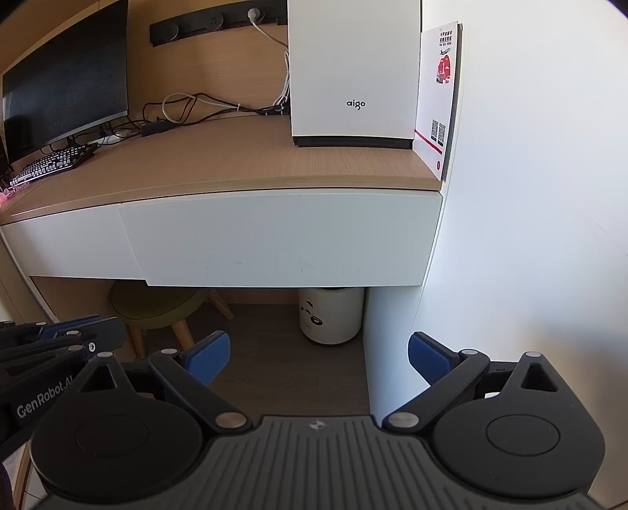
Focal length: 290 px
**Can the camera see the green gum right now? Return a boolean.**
False

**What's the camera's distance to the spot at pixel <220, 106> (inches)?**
~31 inches

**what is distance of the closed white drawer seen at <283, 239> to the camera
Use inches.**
~16 inches

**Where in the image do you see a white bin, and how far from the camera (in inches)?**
<332, 314>, 39 inches

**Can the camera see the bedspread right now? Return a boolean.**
False

